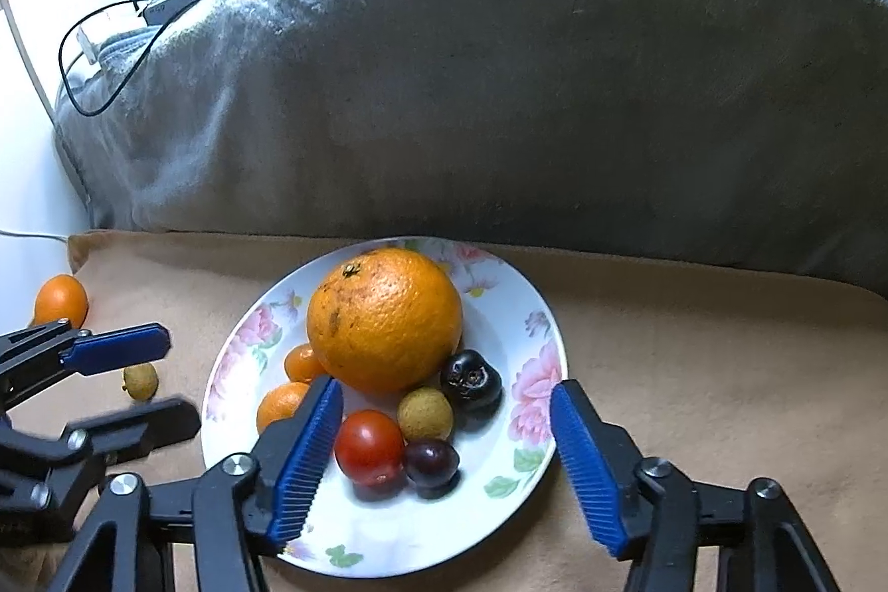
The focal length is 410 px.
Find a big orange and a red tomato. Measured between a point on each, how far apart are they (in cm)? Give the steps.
Big orange: at (386, 312), depth ≈ 16.3 cm
Red tomato: at (367, 450), depth ≈ 15.1 cm
Gap across the image ≈ 5.5 cm
Depth gap = 16.3 - 15.1 = 1.2 cm
Total distance = sqrt(gap across the image^2 + depth gap^2) = sqrt(5.5^2 + 1.2^2) = 5.6 cm
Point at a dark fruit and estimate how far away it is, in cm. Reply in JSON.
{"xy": [430, 462], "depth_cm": 14.4}
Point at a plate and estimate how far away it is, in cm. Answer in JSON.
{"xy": [393, 534], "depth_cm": 13.5}
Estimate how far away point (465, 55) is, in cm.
15.5
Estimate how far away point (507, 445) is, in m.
0.152
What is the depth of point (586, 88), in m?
0.149
